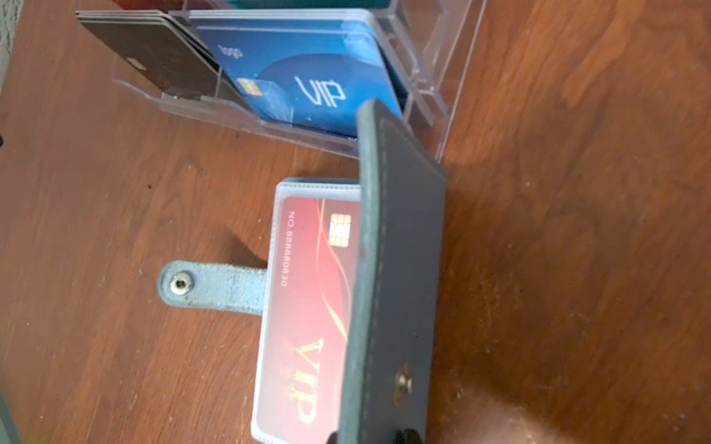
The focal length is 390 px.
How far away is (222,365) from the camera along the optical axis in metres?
0.205

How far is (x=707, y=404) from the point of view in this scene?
0.320ft

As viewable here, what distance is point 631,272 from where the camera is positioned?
4.33 inches

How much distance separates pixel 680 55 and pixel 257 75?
14.2cm

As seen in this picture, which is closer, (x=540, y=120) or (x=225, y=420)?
(x=540, y=120)

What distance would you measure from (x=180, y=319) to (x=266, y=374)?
0.103 metres

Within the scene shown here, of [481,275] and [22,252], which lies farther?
[22,252]

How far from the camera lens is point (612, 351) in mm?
111

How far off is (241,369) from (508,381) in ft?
0.433

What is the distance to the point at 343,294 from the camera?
0.134 m

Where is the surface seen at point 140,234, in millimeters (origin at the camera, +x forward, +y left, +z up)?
(263, 142, -8)

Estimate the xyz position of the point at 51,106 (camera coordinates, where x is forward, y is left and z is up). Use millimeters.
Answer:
(367, 275, 98)

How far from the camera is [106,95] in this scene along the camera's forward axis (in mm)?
308

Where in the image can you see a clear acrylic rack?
(440, 16)

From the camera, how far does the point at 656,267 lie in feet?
0.351

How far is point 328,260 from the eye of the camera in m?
0.139

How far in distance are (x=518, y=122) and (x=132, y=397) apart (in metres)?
0.266

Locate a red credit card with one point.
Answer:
(309, 314)

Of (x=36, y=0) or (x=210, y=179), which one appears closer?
(x=210, y=179)
